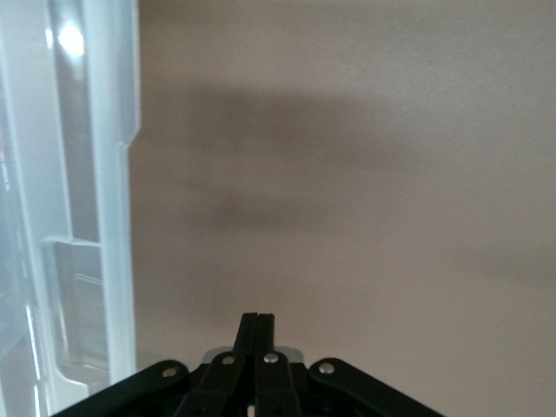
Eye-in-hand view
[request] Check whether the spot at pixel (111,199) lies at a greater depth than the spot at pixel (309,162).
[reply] no
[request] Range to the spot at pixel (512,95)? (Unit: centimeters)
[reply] It's roughly 25.4 cm from the lens.
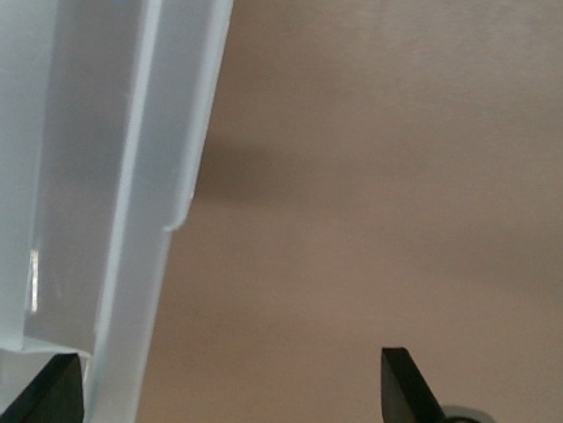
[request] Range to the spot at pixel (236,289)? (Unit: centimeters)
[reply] It's roughly 33.6 cm from the lens.
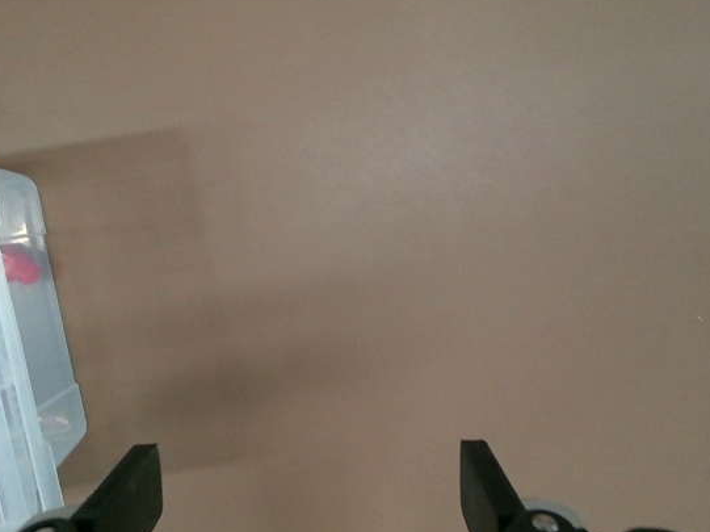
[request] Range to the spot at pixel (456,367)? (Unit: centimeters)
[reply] It's roughly 55.9 cm from the lens.
